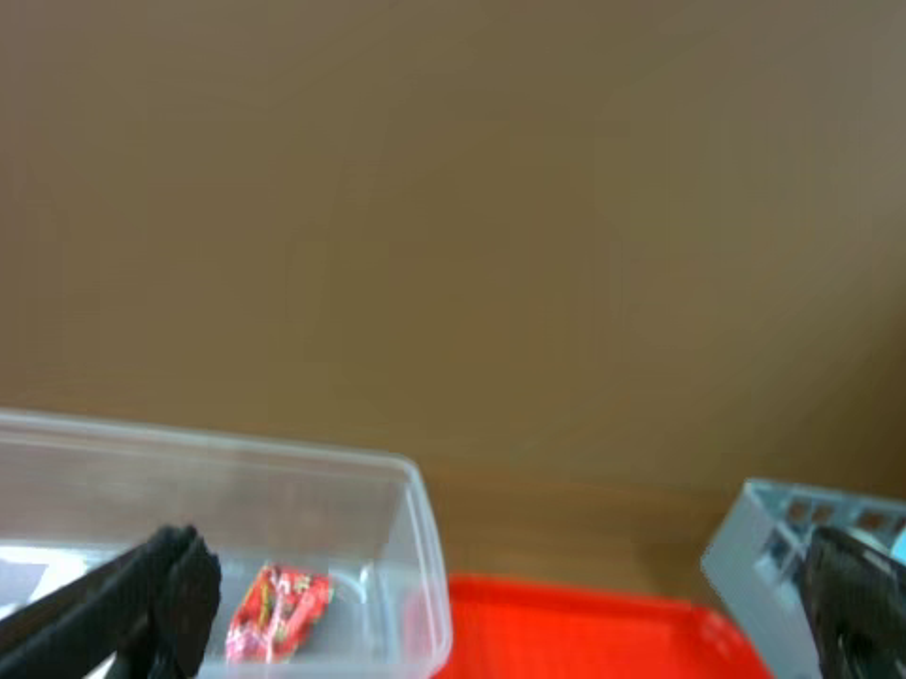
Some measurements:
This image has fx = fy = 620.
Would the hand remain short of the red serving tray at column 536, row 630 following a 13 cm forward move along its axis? Yes.
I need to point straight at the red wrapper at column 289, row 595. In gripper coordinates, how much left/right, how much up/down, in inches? 6.1 in to the left; 10.9 in down.
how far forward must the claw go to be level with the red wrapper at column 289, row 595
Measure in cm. 23.5 cm.
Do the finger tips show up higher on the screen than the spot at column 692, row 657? Yes.
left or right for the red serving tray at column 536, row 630 Right.
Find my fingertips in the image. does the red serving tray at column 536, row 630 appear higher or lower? Lower.
